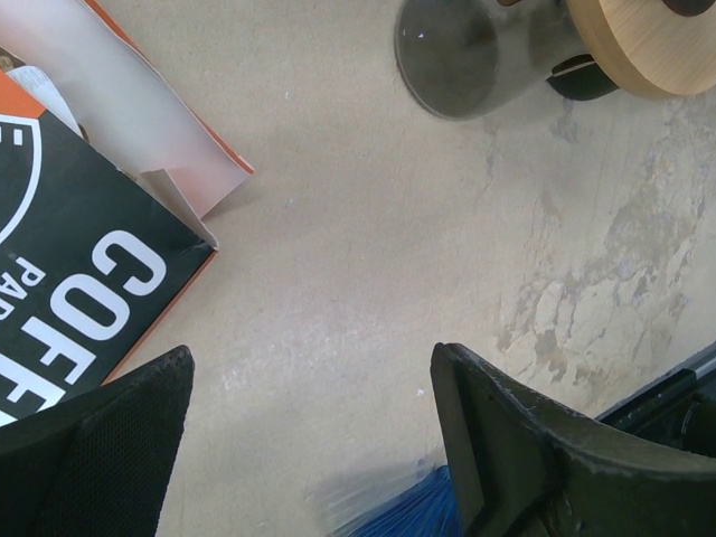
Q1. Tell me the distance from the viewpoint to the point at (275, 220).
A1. 26.5 cm

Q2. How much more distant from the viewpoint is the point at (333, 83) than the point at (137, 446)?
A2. 17.5 cm

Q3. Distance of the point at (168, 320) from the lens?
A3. 24.2 cm

